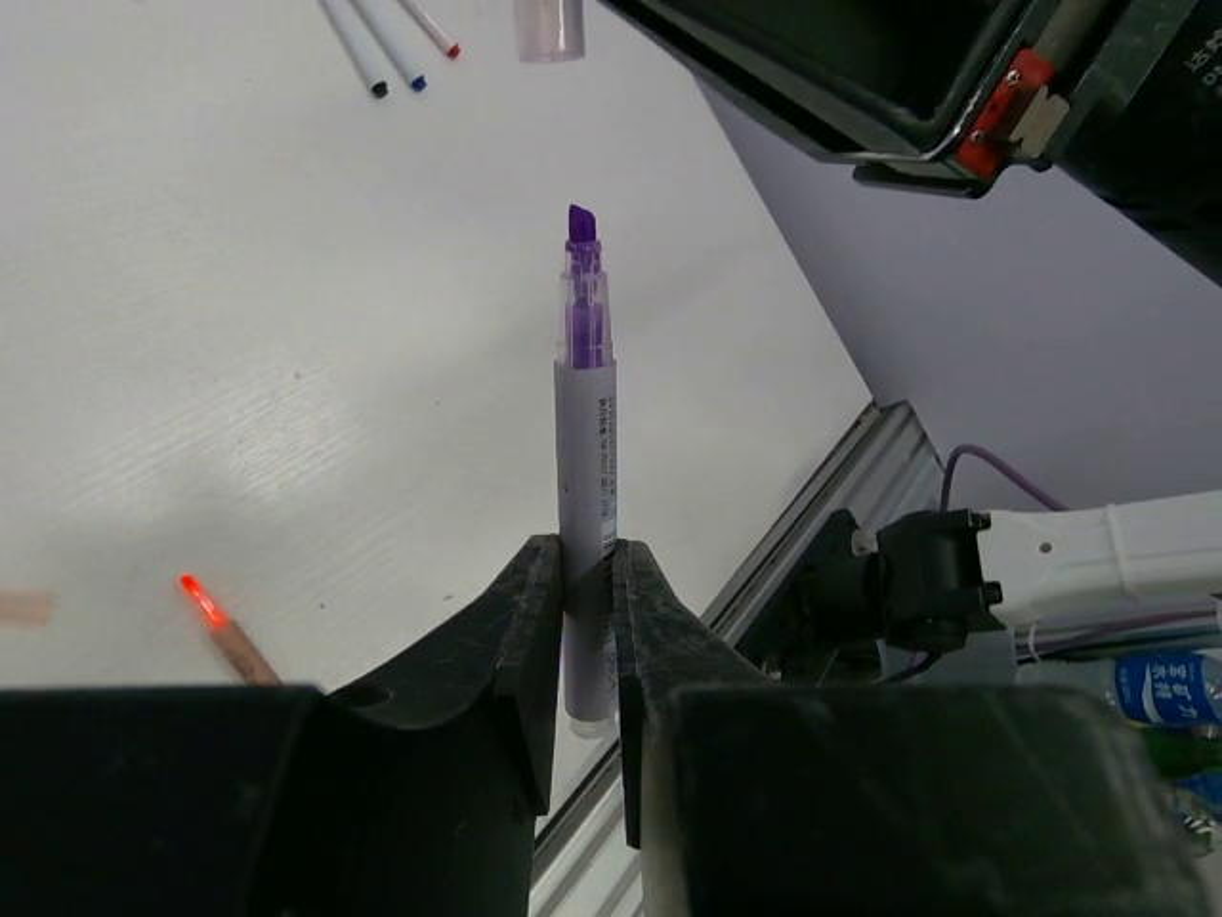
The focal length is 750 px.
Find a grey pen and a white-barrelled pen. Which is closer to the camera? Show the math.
Grey pen: at (583, 362), depth ~ 12.9 cm
White-barrelled pen: at (358, 42), depth ~ 44.6 cm
Compare the depths: 12.9 < 44.6
Closer: grey pen
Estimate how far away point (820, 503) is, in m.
0.627
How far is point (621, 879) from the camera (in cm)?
41.0
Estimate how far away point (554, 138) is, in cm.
54.1
